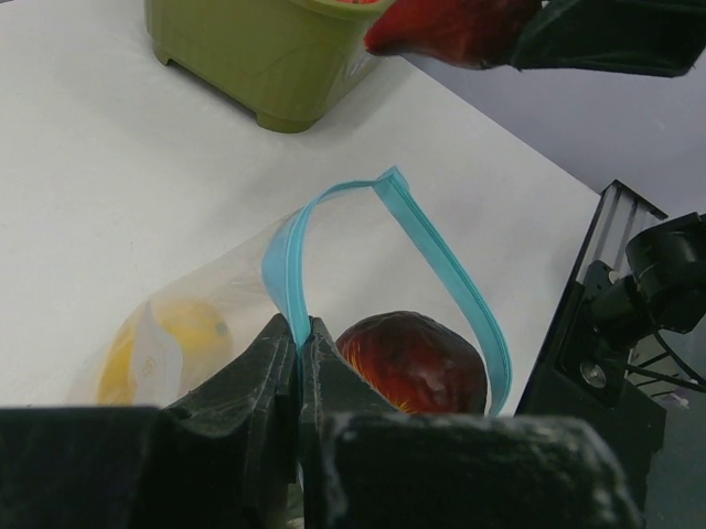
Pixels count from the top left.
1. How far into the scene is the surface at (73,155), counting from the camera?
About 432 millimeters.
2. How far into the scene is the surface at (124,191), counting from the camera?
About 430 millimeters.
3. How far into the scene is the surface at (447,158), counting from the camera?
About 650 millimeters.
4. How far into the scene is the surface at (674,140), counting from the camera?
About 708 millimeters.
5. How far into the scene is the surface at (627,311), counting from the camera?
About 510 millimeters.
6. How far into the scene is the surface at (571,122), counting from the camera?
About 747 millimeters.
